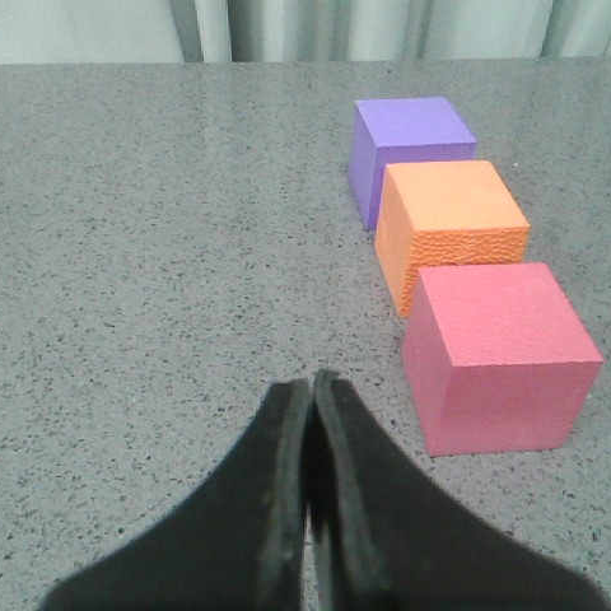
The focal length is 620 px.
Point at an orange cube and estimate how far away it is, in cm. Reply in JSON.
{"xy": [451, 213], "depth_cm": 31.2}
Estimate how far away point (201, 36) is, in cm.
58.6
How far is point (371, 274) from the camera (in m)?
0.366
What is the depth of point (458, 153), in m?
0.372
